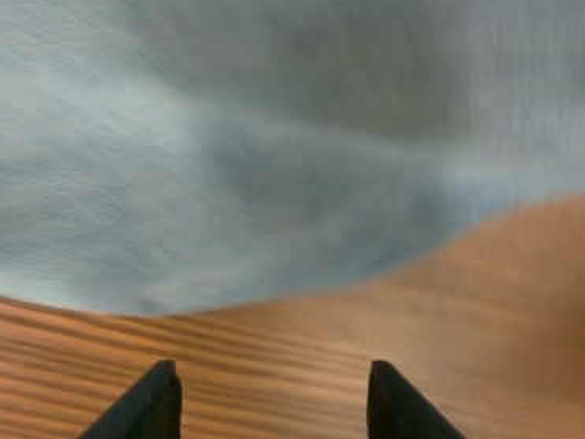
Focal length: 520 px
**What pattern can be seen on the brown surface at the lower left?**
Dark wood-grain streaks

**which one is more distant the spot at column 341, row 368 or the spot at column 335, row 124
Format: JSON**
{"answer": "spot at column 341, row 368"}

**From the camera, how far is the spot at column 430, row 327, in inches? Format: JSON**
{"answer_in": 9.1}

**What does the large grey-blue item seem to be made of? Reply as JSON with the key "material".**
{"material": "fabric"}

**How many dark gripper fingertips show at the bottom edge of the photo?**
There are two dark gripper fingertips at the bottom edge.

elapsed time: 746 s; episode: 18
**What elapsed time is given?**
746 s

**What depth would a depth sensor at the camera report for the spot at column 511, row 320, in inches? Format: JSON**
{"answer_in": 9.6}

**From this vantage point, how far off is the spot at pixel column 246, row 92, in inches? Format: JSON**
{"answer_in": 6.2}

